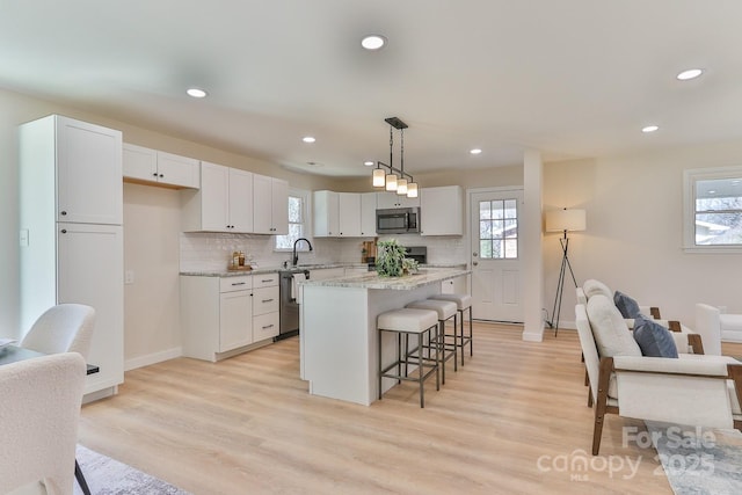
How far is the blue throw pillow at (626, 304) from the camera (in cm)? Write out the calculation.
Edge pixels: (616, 290), (635, 318)
Physical span ≈ 27.3 cm
Apparent span = √((635 − 616)² + (318 − 290)²) = 34 px
Focal length ≈ 390 px
Distance = focal length × physical span / apparent span = 390 × 27.3 / 34 = 313.1 cm
